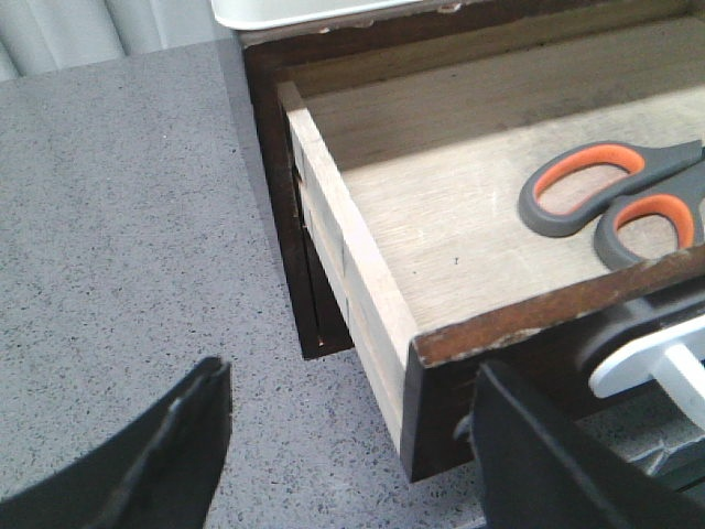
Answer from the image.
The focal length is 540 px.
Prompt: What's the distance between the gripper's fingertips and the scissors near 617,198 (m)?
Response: 0.194 m

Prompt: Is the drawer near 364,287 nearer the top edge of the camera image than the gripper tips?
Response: yes

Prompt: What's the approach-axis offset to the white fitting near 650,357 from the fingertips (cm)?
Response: 4.1 cm

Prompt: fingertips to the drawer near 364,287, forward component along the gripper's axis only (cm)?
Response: 5.9 cm

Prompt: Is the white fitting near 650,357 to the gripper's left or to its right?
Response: right

